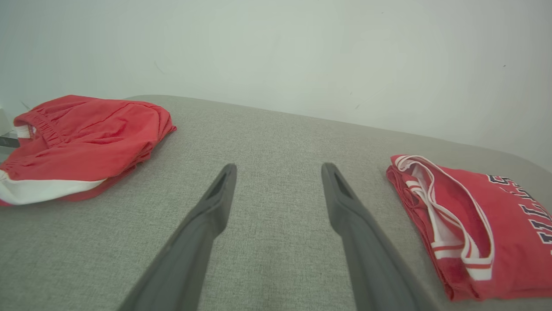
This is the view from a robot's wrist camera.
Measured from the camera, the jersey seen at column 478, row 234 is 19.9 centimetres away.
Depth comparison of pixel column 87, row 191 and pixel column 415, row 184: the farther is pixel column 415, row 184.
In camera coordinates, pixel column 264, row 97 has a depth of 61.8 centimetres.
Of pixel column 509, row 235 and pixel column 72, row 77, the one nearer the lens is pixel column 509, row 235.
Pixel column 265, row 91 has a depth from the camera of 61.1 centimetres.
